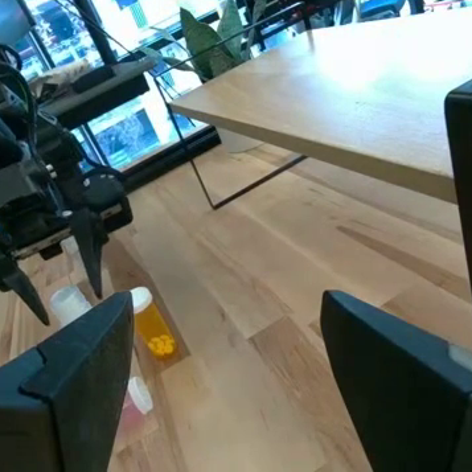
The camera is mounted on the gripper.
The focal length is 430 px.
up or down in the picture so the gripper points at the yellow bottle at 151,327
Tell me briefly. Should be down.
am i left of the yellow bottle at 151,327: nope
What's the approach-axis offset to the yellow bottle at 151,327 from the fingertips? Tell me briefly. Still 0.199 m.
